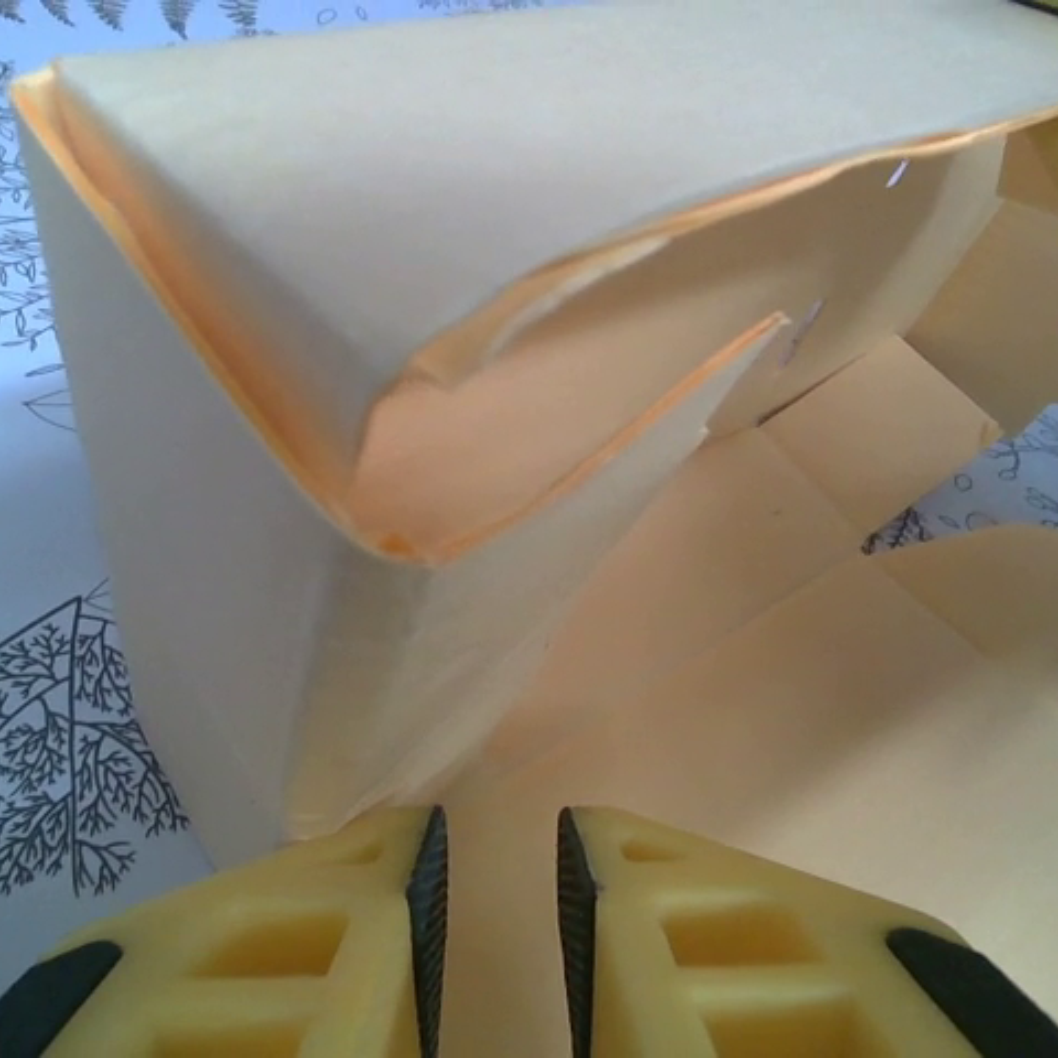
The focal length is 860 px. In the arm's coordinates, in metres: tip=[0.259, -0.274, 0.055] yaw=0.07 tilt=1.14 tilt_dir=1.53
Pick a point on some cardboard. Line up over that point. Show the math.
Cardboard: pixel (406, 342)
Spot straight below the gripper: (436, 937)
Offset right in the picture ≈ -0.020 m
Offset up in the picture ≈ 0.003 m
Picture right, in the arm's axes = (cos(yaw), sin(yaw)) = (cos(0.07), sin(0.07)) = (0.998, 0.070)
Picture up, in the arm's axes = (-sin(yaw), cos(yaw)) = (-0.070, 0.998)
Move = offset right · picture right + offset up · picture up = -0.020 · (0.998, 0.070) + 0.003 · (-0.070, 0.998) = (-0.020, 0.002) m
Goal = tip + move = (0.259, -0.274) + (-0.020, 0.002) = (0.239, -0.272) m
Length of the move = √((-0.020)² + 0.002²) = 0.02010 m
Already lined up (within 0.02 m)? 0.02010 ≥ 0.02, so no
